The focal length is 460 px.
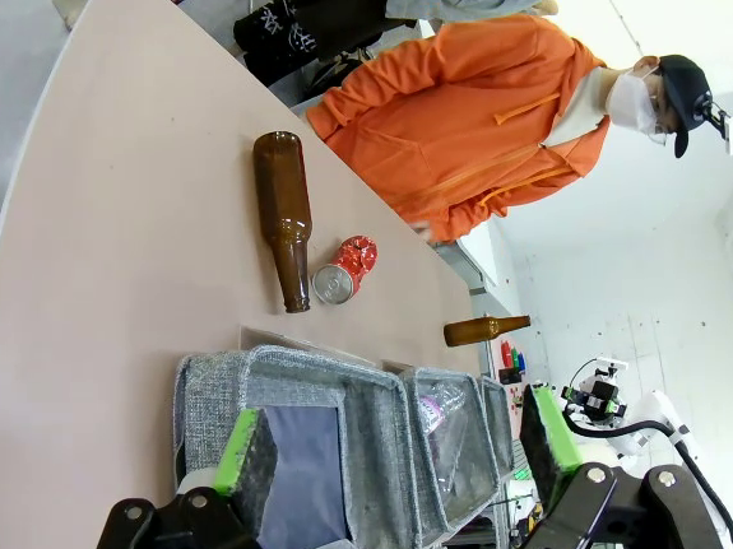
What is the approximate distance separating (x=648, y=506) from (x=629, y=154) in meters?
3.329

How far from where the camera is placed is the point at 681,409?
2.740m

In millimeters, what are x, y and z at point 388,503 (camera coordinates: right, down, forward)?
(24, 268, 495)

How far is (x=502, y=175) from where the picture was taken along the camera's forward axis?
102.6 cm

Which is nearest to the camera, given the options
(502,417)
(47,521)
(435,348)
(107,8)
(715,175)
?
(47,521)

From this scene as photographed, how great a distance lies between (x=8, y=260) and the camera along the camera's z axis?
22.6 centimetres

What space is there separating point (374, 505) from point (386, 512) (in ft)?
0.060

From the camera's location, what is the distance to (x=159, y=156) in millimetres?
367

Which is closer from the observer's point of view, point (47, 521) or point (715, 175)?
point (47, 521)

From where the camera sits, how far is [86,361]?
266 millimetres

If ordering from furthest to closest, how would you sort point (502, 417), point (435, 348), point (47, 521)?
point (502, 417) → point (435, 348) → point (47, 521)

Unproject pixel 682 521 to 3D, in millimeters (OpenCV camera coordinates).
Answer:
(66, 52, 71)

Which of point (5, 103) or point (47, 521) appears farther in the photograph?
point (5, 103)

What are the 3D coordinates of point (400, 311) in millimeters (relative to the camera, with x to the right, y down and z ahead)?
(59, 63, 787)

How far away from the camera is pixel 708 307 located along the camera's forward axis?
2898mm

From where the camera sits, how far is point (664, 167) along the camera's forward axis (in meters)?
2.785

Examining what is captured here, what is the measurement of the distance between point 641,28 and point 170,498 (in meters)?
2.927

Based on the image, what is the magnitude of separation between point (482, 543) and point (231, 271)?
7.092 feet

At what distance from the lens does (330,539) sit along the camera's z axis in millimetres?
450

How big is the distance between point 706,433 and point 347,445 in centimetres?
336.0

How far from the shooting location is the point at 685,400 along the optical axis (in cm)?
274.9

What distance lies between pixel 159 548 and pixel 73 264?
0.252m

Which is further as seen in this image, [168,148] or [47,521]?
[168,148]
